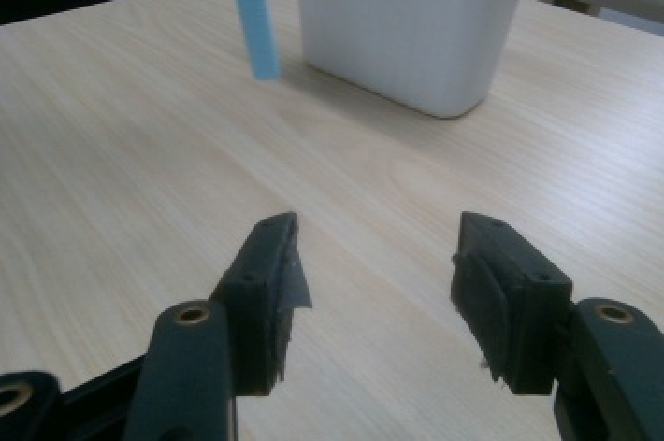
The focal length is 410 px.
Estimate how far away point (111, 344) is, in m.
0.157
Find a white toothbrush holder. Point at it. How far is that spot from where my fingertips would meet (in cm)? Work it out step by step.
Where the fingertips would meet: pixel (373, 247), depth ≈ 11.2 cm
White toothbrush holder: pixel (412, 43), depth ≈ 24.3 cm
Forward = object depth - fingertip depth = 24.3 - 11.2 = 13.1 cm
Right of the fingertips ≈ 3.4 cm
Down from the fingertips ≈ -11.3 cm
Total distance = sqrt(forward^2 + right^2 + down^2) = sqrt(13.1^2 + 3.4^2 + (-11.3)^2) = 17.6 cm
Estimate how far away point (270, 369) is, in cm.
7.5
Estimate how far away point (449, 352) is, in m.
0.159
